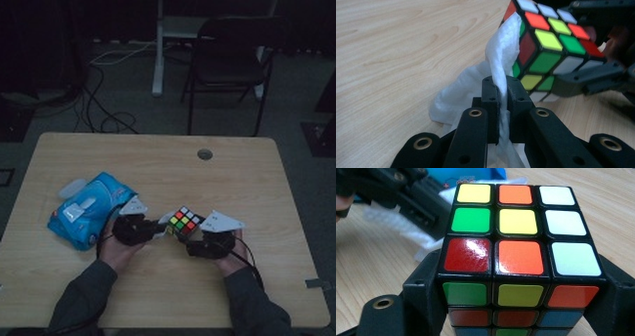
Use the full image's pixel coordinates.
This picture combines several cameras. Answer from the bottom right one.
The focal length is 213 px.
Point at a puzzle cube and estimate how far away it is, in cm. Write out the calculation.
Position in the image: (518, 264)
Edges: (440, 260), (601, 264)
Apparent size = sqrt((601 - 440)**2 + (264 - 260)**2) = 161 px
True size ~ 5.7 cm
Distance from the camera = focal length * true size / apparent size = 213 * 5.7 / 161 = 7.5 cm
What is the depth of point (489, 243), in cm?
7.9
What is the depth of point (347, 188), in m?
0.106
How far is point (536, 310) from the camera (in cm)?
8.4
